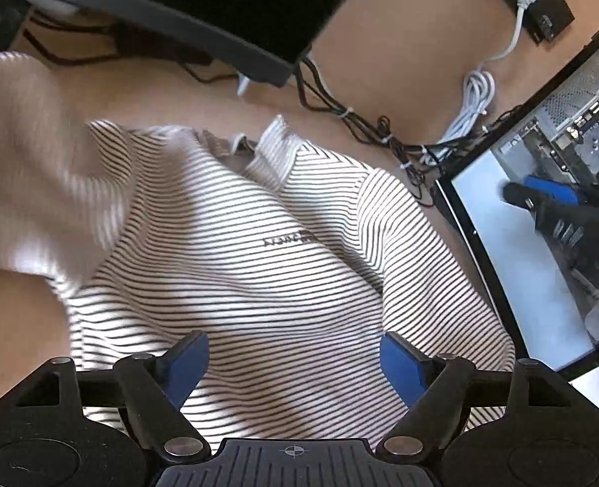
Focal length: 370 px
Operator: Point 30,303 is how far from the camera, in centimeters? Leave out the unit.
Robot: 14.2
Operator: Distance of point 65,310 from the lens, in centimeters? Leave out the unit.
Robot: 15.3
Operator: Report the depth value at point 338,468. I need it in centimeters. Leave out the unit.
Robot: 5.5
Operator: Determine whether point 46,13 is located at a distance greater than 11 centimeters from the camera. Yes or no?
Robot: Yes.
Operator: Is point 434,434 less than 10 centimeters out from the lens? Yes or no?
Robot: Yes.
